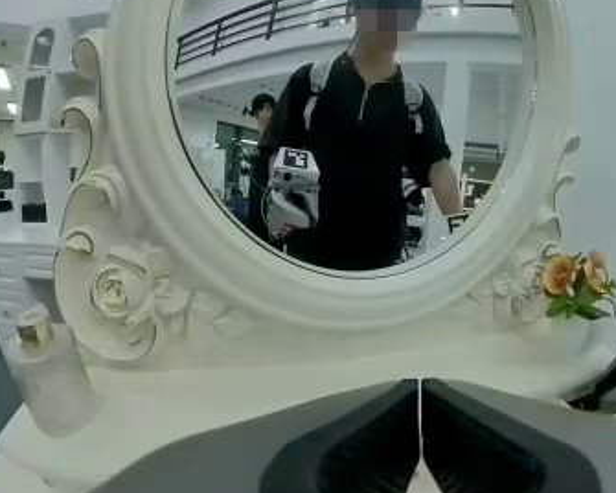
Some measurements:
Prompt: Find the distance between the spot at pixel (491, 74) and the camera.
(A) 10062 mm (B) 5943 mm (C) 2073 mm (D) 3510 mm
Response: (C) 2073 mm

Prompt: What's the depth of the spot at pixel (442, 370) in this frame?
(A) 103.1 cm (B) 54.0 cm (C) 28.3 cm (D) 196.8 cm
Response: (C) 28.3 cm

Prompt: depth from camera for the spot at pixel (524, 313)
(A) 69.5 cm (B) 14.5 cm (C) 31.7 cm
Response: (C) 31.7 cm

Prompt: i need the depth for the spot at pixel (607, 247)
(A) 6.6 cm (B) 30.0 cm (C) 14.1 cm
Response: (B) 30.0 cm

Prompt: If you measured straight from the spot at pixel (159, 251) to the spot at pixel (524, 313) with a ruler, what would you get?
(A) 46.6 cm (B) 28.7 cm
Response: (A) 46.6 cm

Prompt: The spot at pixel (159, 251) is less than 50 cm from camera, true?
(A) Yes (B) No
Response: (A) Yes

